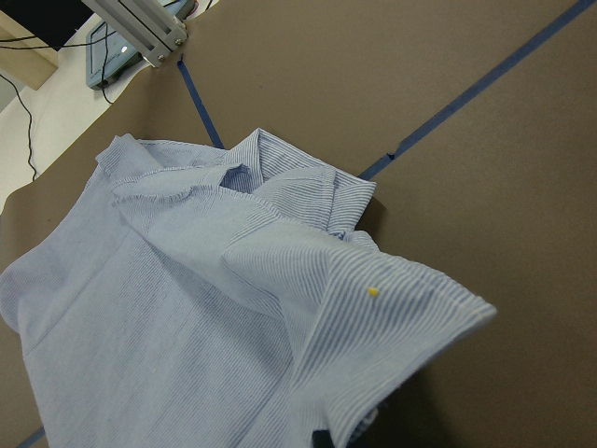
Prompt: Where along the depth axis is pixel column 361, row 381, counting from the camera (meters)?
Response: roughly 0.176 meters

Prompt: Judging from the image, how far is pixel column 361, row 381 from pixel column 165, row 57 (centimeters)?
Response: roughly 54.8 centimeters

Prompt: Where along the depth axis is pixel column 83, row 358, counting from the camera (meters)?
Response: roughly 0.423 meters

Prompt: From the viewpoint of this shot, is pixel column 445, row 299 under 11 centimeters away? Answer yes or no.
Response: no

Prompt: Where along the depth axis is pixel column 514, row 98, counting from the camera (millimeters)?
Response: roughly 308 millimeters

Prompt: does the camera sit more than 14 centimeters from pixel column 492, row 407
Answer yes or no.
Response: yes

